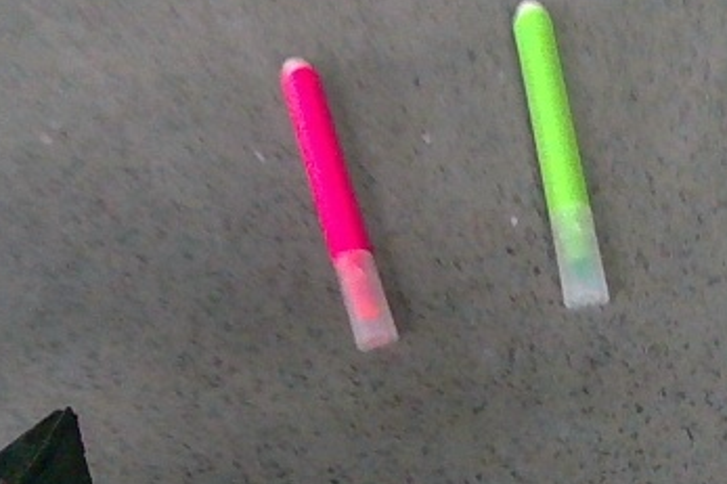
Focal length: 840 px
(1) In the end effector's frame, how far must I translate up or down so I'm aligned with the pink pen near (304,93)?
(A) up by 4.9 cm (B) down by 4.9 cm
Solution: (B) down by 4.9 cm
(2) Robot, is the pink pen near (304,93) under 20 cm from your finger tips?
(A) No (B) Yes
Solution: (A) No
